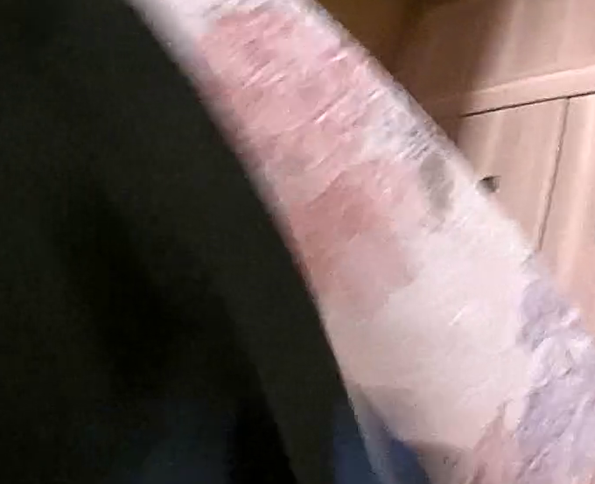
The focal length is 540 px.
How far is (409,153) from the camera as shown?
0.524ft

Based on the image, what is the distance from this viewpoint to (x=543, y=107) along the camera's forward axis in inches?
30.31

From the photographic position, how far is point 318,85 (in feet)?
0.45

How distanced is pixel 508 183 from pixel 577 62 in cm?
25.0

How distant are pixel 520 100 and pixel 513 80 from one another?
2.16 inches

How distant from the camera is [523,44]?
2.877 ft

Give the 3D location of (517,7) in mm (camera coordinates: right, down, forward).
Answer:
(438, -473, 944)

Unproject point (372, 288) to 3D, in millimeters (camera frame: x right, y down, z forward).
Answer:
(21, 13, 150)

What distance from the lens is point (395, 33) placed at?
1186 millimetres

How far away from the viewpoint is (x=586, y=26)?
77.7 centimetres

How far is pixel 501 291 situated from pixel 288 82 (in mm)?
114

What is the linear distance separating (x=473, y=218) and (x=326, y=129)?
0.229 feet

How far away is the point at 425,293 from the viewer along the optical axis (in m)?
0.16

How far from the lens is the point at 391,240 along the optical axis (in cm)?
15.4

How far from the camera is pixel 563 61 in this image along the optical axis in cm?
78.2

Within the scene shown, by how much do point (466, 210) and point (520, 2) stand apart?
3.237 ft

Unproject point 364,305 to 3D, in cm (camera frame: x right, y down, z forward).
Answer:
(1.9, 1.8, 14.8)
